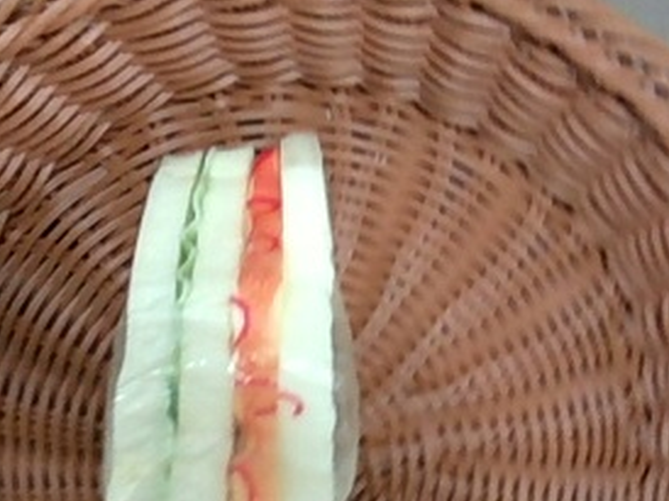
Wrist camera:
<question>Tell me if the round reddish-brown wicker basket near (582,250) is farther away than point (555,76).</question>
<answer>Yes</answer>
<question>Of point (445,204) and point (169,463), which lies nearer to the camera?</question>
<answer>Point (169,463) is nearer the lens.</answer>
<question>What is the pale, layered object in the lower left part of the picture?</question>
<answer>It is a sandwich with white bread and green and orange-red fillings.</answer>
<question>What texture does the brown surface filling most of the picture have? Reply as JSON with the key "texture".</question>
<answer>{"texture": "woven"}</answer>
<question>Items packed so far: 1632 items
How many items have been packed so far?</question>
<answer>So far, 1632 items have been packed.</answer>
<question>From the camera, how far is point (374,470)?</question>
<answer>Maybe 284 millimetres.</answer>
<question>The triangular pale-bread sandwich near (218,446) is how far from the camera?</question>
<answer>It's roughly 196 millimetres from the lens.</answer>
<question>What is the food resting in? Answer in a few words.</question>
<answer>A brown wicker basket</answer>
